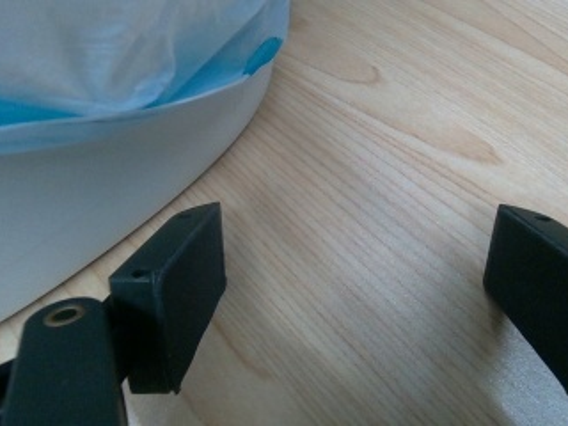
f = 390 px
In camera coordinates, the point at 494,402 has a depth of nine centimetres.
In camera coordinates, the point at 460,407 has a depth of nine centimetres.
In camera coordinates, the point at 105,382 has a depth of five centimetres.
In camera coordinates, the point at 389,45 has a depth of fifteen centimetres.
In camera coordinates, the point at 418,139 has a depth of twelve centimetres.
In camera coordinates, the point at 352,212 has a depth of eleven centimetres.
